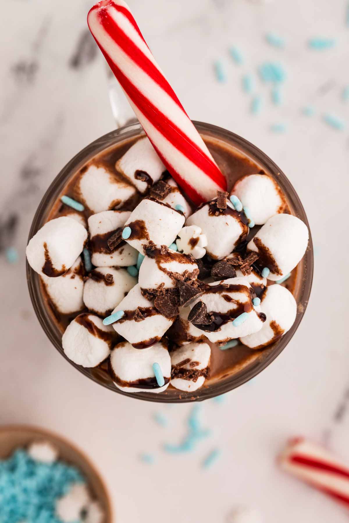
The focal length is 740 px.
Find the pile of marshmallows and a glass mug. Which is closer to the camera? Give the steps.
Pile of marshmallows: at (167, 271), depth ≈ 18.8 cm
Glass mug: at (255, 358), depth ≈ 21.4 cm
Compare the depths: 18.8 < 21.4
Closer to the camera: pile of marshmallows
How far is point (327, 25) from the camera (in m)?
0.269
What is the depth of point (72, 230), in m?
0.200
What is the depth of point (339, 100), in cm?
26.9
